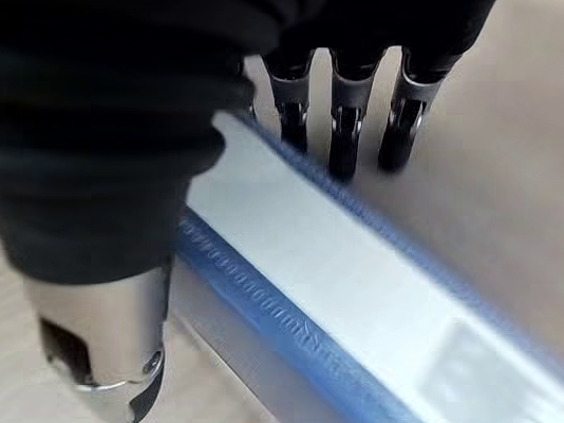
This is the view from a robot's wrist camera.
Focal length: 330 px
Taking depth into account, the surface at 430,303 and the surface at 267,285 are 4.3 cm apart.
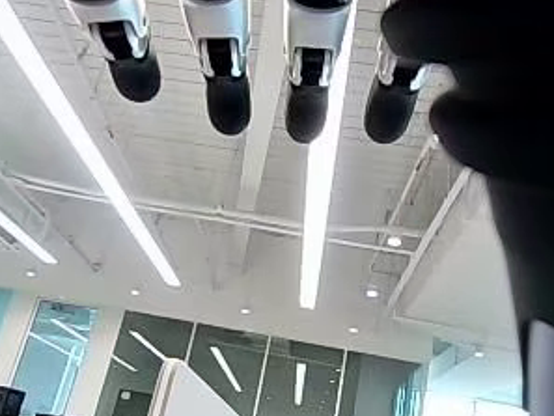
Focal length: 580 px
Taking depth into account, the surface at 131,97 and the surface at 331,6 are 6.4 cm apart.
